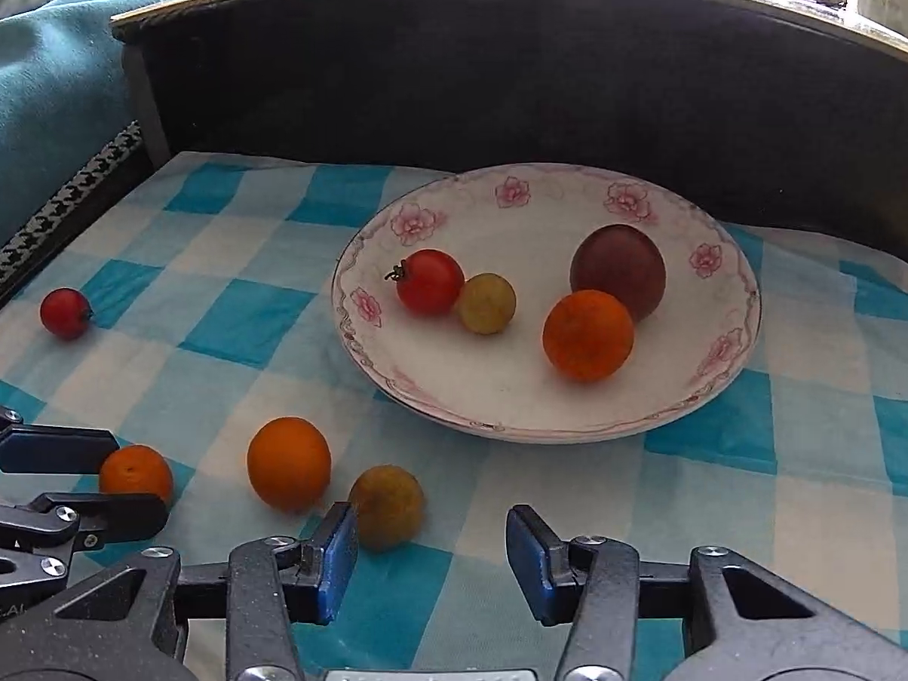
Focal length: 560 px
Down or up: in the picture, where is the orange at [588, 334] compared with the plate at [516, 222]? down
Is the orange at [588, 334] narrow enough to fit in a gripper that opens to 2 in? yes
